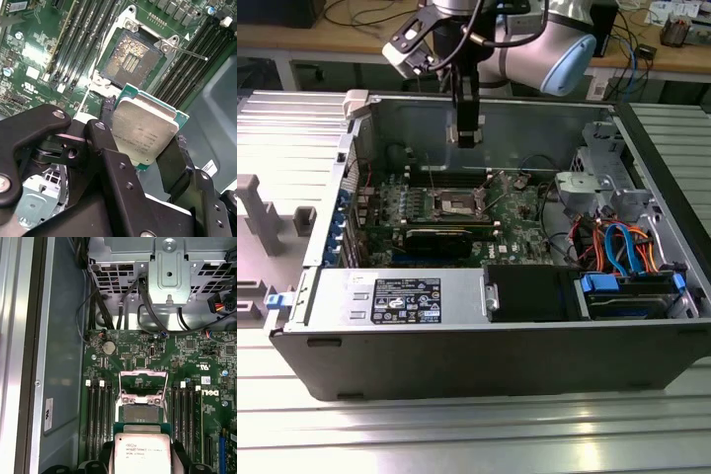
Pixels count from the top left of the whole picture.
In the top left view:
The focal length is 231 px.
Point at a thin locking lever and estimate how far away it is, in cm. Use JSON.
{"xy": [191, 53], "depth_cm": 24.9}
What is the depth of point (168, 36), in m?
0.25
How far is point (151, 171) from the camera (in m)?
0.31
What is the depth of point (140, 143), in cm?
15.3
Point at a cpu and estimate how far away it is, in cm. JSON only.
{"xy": [143, 124], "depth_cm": 14.4}
